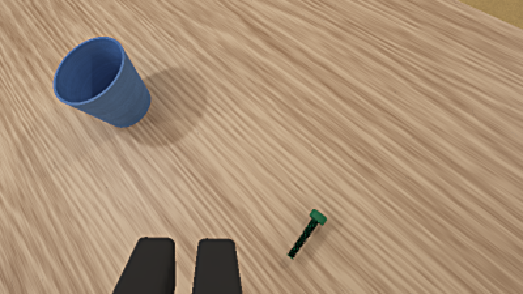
**Work out how far left or right the bolt is from the claw.**
77 mm to the right.

**Please estimate the fingertips' distance from the cup.**
409 mm.

**Looking down the gripper's axis, how far ahead of the tips is the bolt?**
202 mm.

**need to line up on the spot at (354, 38), how much each way**
148 mm to the right, 3 mm up.

**Suppose you drive the end effector forward by 270 mm. Would you still come up short of the spot at (354, 38)? (yes/no)**
Yes.

